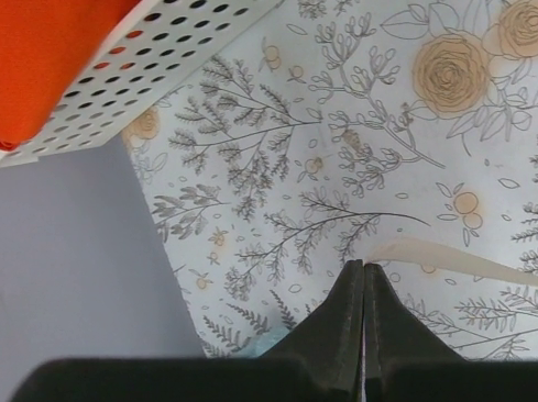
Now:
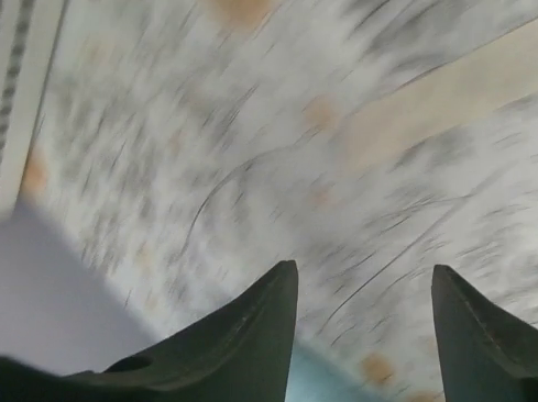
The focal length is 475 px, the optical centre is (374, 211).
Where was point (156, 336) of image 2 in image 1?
[190, 312]
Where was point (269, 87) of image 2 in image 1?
[433, 165]
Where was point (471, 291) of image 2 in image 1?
on the gripper
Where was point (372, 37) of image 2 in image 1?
out of view
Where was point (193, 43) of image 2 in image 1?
[380, 98]
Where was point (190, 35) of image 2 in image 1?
[381, 92]
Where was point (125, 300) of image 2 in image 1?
[176, 269]
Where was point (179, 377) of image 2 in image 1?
on the gripper
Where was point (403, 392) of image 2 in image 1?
out of view
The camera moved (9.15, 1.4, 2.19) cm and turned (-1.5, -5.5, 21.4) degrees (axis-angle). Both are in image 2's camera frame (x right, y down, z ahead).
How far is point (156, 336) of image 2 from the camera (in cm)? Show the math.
Same point in image 1: (190, 312)
Lens distortion: small
Without the rotation = (190, 312) rotated by (1.5, 5.5, -21.4) degrees = (286, 347)
Shift in x = 286 − 156 = 130 px
Pixels from centre = 286 − 374 = -88 px
Depth = (focal length × move right − pixels from centre × move ahead) / shift = (475 × 9.15 − (-88) × 2.19) / 130 = (4346.25 − (-192.72)) / 130 = 4538.97 / 130 = 34.9 cm
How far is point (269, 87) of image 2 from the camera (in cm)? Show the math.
Same point in image 1: (433, 165)
Lens distortion: small
Without the rotation = (433, 165) rotated by (1.5, 5.5, -21.4) degrees = (455, 125)
Shift in x = 455 − 269 = 186 px
Pixels from centre = 455 − 374 = 81 px
Depth = (focal length × move right − pixels from centre × move ahead) / shift = (475 × 9.15 − 81 × 2.19) / 186 = (4346.25 − 177.39) / 186 = 4168.86 / 186 = 22.4 cm
